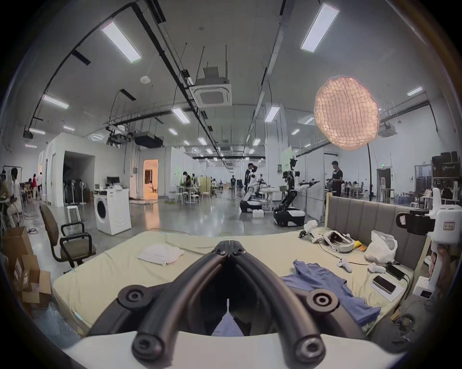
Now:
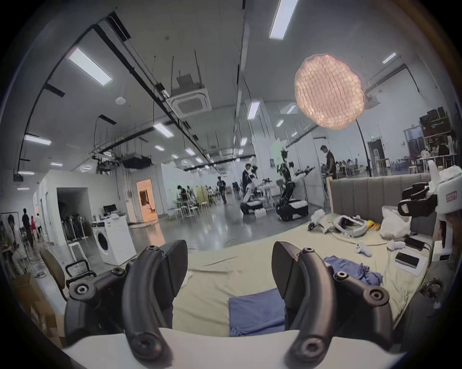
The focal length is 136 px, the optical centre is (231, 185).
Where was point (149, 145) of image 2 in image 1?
[164, 127]
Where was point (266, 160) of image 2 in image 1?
[274, 164]
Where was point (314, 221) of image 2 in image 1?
[306, 230]
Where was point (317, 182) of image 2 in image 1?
[318, 196]
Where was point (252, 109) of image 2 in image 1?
[271, 113]
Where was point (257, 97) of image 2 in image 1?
[278, 102]
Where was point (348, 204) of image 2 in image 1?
[342, 222]
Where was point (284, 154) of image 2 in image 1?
[292, 162]
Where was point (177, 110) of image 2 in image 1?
[198, 99]
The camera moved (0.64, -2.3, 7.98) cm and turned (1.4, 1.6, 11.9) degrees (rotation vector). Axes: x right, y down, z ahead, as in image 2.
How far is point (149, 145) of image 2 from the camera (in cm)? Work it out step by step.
Same point in image 1: (164, 127)
Lens distortion: too large to triangulate
Depth ~ 710.2 cm
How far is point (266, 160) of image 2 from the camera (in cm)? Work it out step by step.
Same point in image 1: (274, 164)
Lens distortion: small
With the camera's turn undone = (274, 164) rotated by (-1.4, -1.6, -11.9) degrees = (265, 160)
Disparity in x = 265 - 266 = -1 px, too small to triangulate
Depth ~ 630.1 cm
